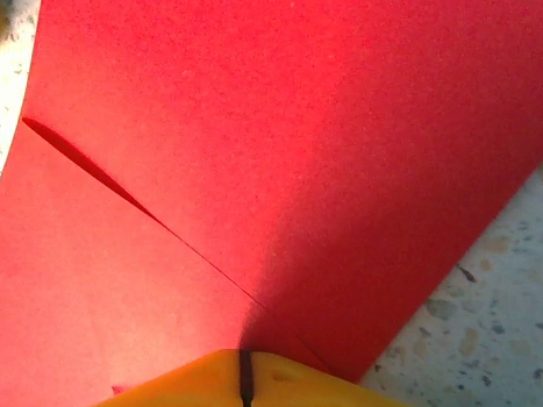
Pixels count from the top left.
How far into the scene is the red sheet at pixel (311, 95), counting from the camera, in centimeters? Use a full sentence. The distance from the camera to the red sheet at pixel (311, 95) is 7.2 cm.
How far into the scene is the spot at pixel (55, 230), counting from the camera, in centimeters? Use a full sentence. The distance from the camera to the spot at pixel (55, 230) is 11.3 cm.
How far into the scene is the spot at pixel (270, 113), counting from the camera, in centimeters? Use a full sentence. The distance from the camera to the spot at pixel (270, 113) is 7.6 cm.
